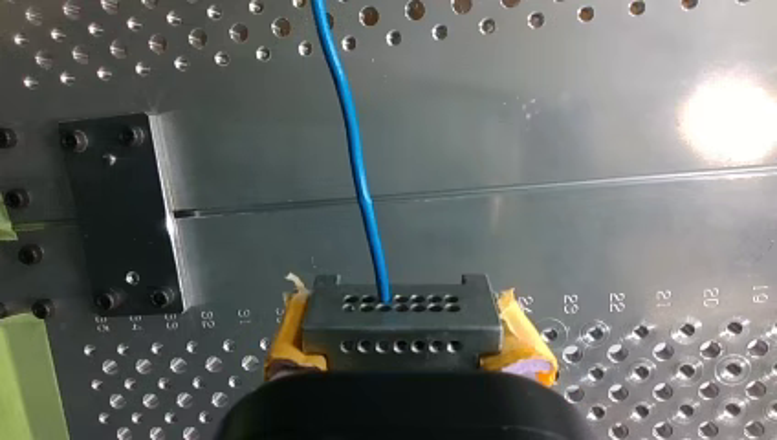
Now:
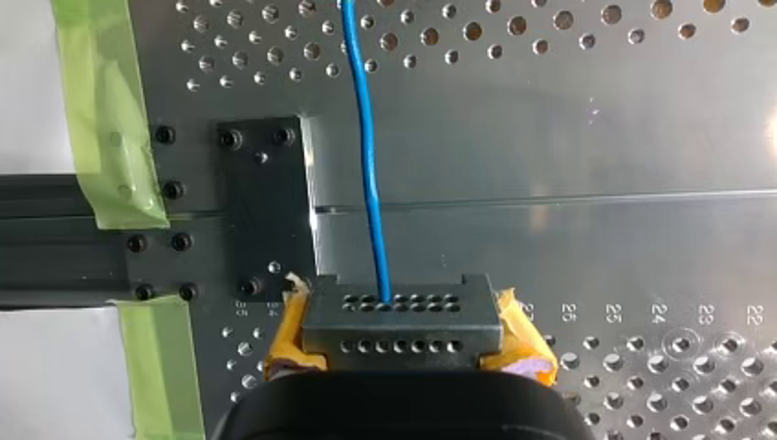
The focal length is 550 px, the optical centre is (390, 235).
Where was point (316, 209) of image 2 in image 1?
[174, 214]
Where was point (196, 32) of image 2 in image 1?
[30, 24]
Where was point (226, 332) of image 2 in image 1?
[88, 350]
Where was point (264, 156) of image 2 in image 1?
[112, 158]
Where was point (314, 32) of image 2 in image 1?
[159, 23]
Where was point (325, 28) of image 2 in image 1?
[170, 19]
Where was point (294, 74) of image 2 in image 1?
[140, 68]
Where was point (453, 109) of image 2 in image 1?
[311, 103]
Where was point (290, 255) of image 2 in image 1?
[149, 264]
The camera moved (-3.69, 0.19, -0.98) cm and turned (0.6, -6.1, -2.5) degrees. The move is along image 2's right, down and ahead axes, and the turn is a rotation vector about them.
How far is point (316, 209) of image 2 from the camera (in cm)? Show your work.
In image 1: (174, 214)
Lens distortion: small
Corrected for the turn = (174, 214) rotated by (-0.6, 6.1, 2.5) degrees = (240, 213)
Disparity in x = 240 - 316 = -76 px
Pixels from centre = 240 - 390 = -150 px
Depth = (focal length * move right - pixels from centre * move ahead) / disparity = (550 * (-3.69) - (-150) * (-0.98)) / (-76) = (-2029.5 - 147) / (-76) = -2176.5 / (-76) = 28.6 cm
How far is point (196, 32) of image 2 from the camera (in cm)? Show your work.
In image 1: (30, 24)
Lens distortion: small
Corrected for the turn = (30, 24) rotated by (-0.6, 6.1, 2.5) degrees = (118, 30)
Disparity in x = 118 - 196 = -78 px
Pixels from centre = 118 - 390 = -272 px
Depth = (focal length * move right - pixels from centre * move ahead) / disparity = (550 * (-3.69) - (-272) * (-0.98)) / (-78) = (-2029.5 - 266.56) / (-78) = -2296.06 / (-78) = 29.4 cm
